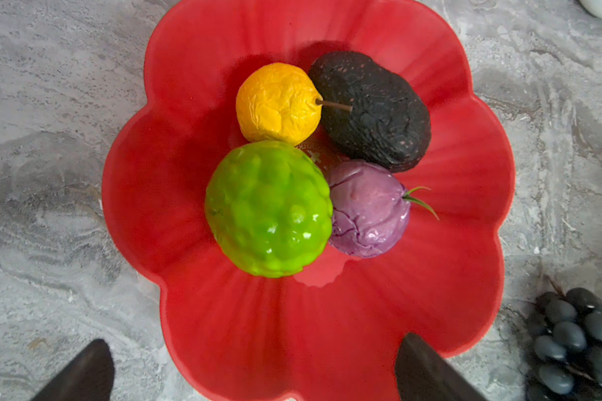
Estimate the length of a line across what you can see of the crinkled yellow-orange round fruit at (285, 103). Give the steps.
Physical span: about 5.3 cm
Endpoints: (235, 99), (321, 107)
Apparent span = sqrt((321 - 235)^2 + (107 - 99)^2) = 86 px
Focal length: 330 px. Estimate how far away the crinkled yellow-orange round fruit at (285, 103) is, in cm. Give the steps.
Distance = focal length * physical span / apparent span = 330 * 5.3 / 86 = 20.3 cm
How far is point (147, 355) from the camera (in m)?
0.20
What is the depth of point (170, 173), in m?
0.19
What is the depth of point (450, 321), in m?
0.21
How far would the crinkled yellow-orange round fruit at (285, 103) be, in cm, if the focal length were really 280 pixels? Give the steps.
Distance = focal length * physical span / apparent span = 280 * 5.3 / 86 = 17.3 cm
